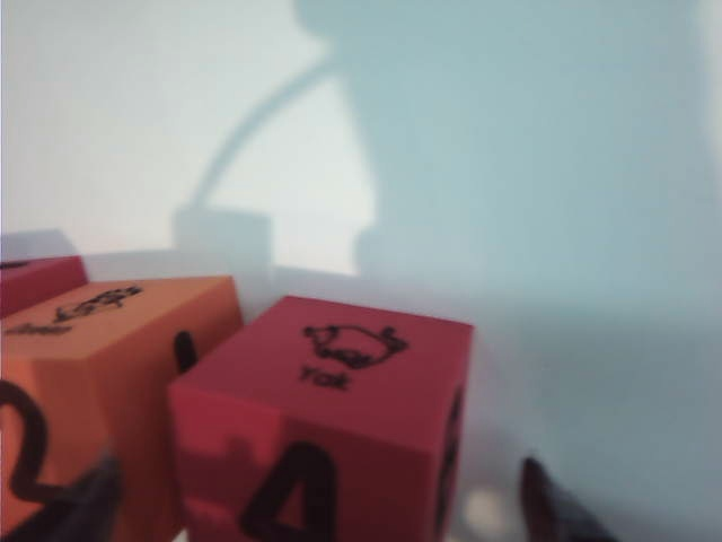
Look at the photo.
Q1. depth of the spot at pixel column 670, row 154
In metres, please.
A1. 0.103 meters

Q2. If I'm looking through this camera, how far away is the spot at pixel column 168, row 236? In metres, please.
A2. 0.147 meters

Q3. Q: distance between the spot at pixel column 8, row 194 and the spot at pixel column 490, row 189? In metres, please.
A3. 0.147 meters

